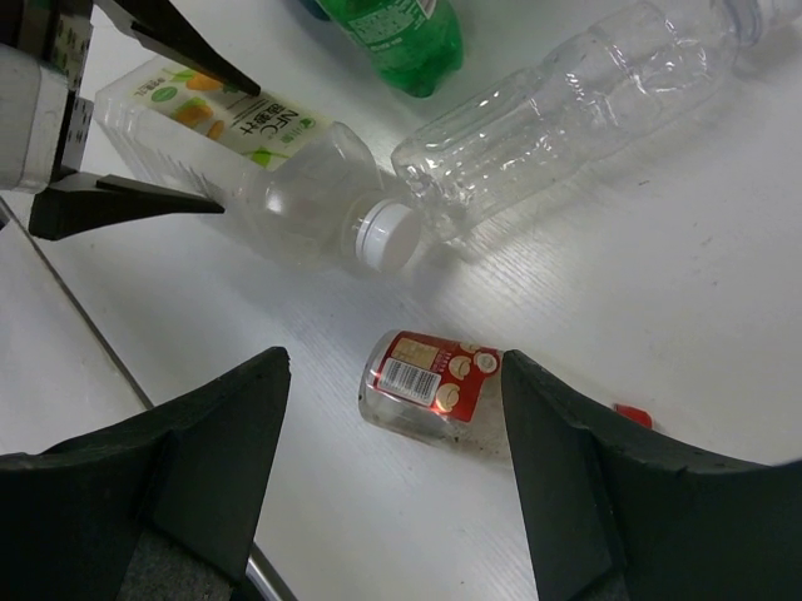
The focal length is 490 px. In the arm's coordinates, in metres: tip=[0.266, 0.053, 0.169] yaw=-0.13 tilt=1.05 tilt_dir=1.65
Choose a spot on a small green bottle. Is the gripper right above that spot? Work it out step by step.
Small green bottle: at (410, 38)
Going straight down, the gripper lands at: (482, 364)
Offset right in the picture ~ -0.029 m
Offset up in the picture ~ 0.179 m
Picture right, in the arm's axes = (cos(yaw), sin(yaw)) = (cos(-0.13), sin(-0.13)) = (0.992, -0.130)
Picture up, in the arm's axes = (-sin(yaw), cos(yaw)) = (0.130, 0.992)
Move = offset right * picture right + offset up * picture up = -0.029 * (0.992, -0.130) + 0.179 * (0.130, 0.992) = (-0.005, 0.181) m
New position = tip + move = (0.266, 0.053) + (-0.005, 0.181) = (0.261, 0.234) m
Distance to move = sqrt((-0.005)**2 + 0.181**2) = 0.181 m
Lined up (within 0.02 m)? 0.181 >= 0.02, so no
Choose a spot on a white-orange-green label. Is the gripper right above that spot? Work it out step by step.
White-orange-green label: at (263, 128)
Going straight down, the gripper lands at: (482, 364)
Offset right in the picture ~ -0.113 m
Offset up in the picture ~ 0.132 m
Picture right, in the arm's axes = (cos(yaw), sin(yaw)) = (cos(-0.13), sin(-0.13)) = (0.992, -0.130)
Picture up, in the arm's axes = (-sin(yaw), cos(yaw)) = (0.130, 0.992)
Move = offset right * picture right + offset up * picture up = -0.113 * (0.992, -0.130) + 0.132 * (0.130, 0.992) = (-0.095, 0.146) m
New position = tip + move = (0.266, 0.053) + (-0.095, 0.146) = (0.171, 0.199) m
Distance to move = sqrt((-0.095)**2 + 0.146**2) = 0.174 m
Lined up (within 0.02 m)? 0.174 >= 0.02, so no
